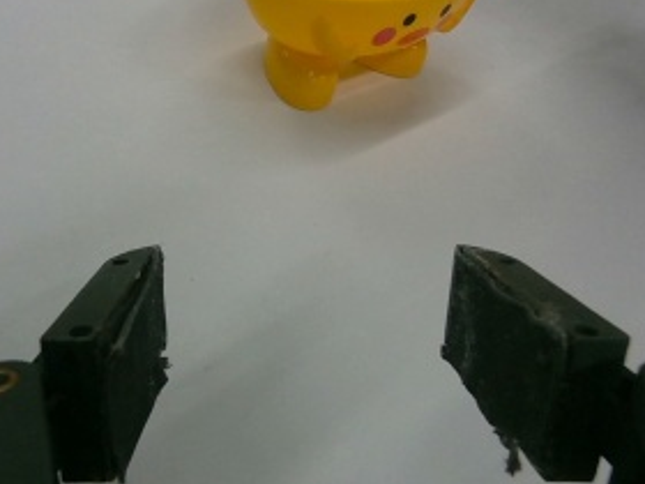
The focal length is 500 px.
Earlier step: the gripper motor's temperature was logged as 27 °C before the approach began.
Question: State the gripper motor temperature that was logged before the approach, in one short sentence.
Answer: The gripper motor temperature was logged as 27 °C.

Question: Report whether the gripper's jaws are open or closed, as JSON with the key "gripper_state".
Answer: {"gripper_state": "open"}

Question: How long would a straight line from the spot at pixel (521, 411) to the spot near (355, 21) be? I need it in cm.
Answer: 15.2 centimeters.

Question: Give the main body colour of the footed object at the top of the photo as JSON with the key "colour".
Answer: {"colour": "yellow"}

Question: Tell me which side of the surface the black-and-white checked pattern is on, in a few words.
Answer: No checks; the surface is plain.

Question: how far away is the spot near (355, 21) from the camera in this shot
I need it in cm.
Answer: 18.7 centimeters.

